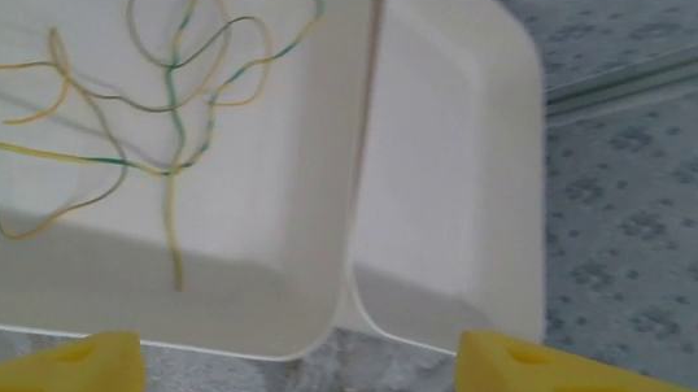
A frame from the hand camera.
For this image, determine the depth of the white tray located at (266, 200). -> 39.1 cm.
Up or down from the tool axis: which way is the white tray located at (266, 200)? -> Down.
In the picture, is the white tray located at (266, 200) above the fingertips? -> Yes.
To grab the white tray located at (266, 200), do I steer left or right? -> Left.
